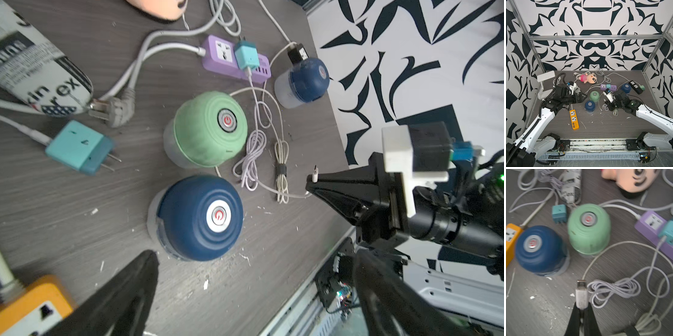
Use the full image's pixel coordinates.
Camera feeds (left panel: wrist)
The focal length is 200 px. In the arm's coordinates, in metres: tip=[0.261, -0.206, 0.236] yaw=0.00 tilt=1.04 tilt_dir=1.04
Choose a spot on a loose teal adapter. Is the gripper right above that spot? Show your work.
Loose teal adapter: pixel (79, 148)
Spot straight below the gripper: (135, 242)
Offset right in the picture ≈ -0.077 m
Offset up in the picture ≈ 0.089 m
Picture right, in the arm's axes = (cos(yaw), sin(yaw)) = (cos(0.00), sin(0.00)) = (1.000, 0.000)
Picture up, in the arm's axes = (-sin(yaw), cos(yaw)) = (0.000, 1.000)
Move = offset right · picture right + offset up · picture up = -0.077 · (1.000, 0.000) + 0.089 · (0.000, 1.000) = (-0.077, 0.089) m
Goal = tip + move = (0.261, -0.206) + (-0.077, 0.089) = (0.184, -0.117) m
Length of the move = √((-0.077)² + 0.089²) = 0.118 m
Lined up (within 0.02 m)? 0.118 ≥ 0.02, so no
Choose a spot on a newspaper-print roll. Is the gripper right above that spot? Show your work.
Newspaper-print roll: pixel (18, 57)
Spot straight below the gripper: (135, 242)
Offset right in the picture ≈ -0.137 m
Offset up in the picture ≈ 0.151 m
Picture right, in the arm's axes = (cos(yaw), sin(yaw)) = (cos(0.00), sin(0.00)) = (1.000, 0.000)
Picture up, in the arm's axes = (-sin(yaw), cos(yaw)) = (0.000, 1.000)
Move = offset right · picture right + offset up · picture up = -0.137 · (1.000, 0.000) + 0.151 · (0.000, 1.000) = (-0.137, 0.151) m
Goal = tip + move = (0.261, -0.206) + (-0.137, 0.151) = (0.124, -0.055) m
Length of the move = √((-0.137)² + 0.151²) = 0.204 m
Lined up (within 0.02 m)? 0.204 ≥ 0.02, so no
